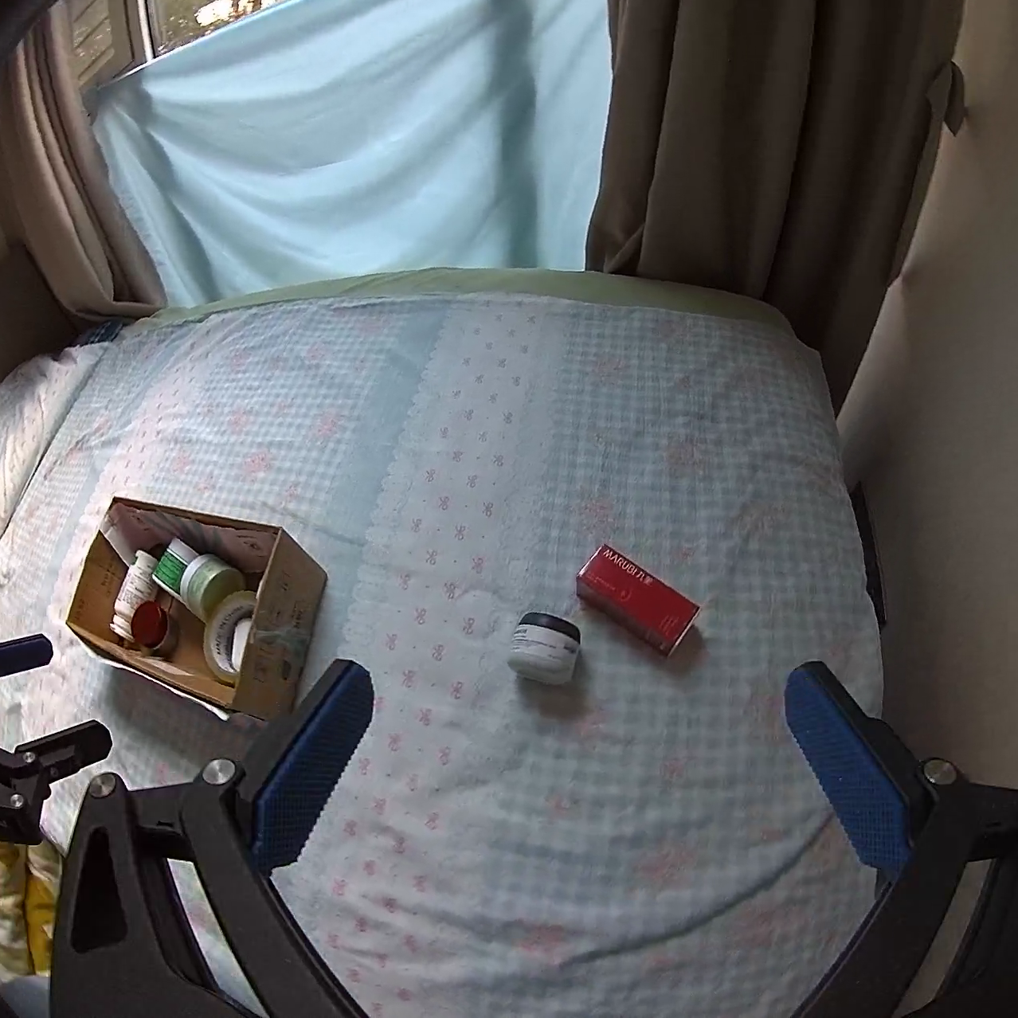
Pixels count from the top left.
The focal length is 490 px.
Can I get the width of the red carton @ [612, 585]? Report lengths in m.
0.048 m.
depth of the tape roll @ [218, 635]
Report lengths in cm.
39.0 cm.
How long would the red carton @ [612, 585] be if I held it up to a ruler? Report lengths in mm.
101 mm.
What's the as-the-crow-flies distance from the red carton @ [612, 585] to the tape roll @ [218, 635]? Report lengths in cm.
39.8 cm.
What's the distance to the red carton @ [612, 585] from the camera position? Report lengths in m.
0.406 m.
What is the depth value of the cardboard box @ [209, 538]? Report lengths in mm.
408 mm.
